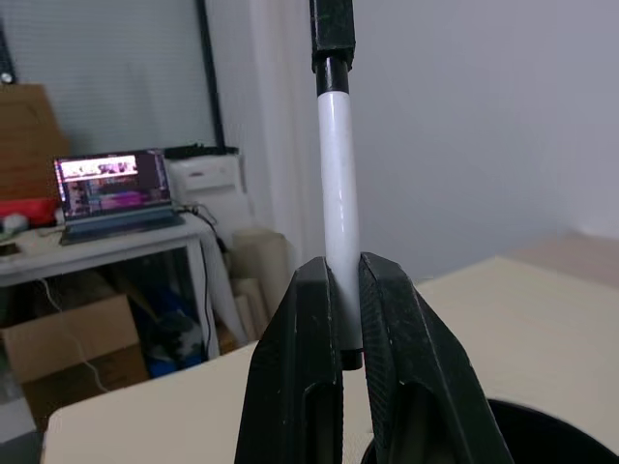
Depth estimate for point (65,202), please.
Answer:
1061 millimetres
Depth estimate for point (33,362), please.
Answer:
919 millimetres
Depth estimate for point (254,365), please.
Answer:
66 millimetres
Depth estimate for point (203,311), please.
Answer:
1099 millimetres
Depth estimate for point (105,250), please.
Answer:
922 millimetres
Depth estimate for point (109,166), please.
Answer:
1111 millimetres
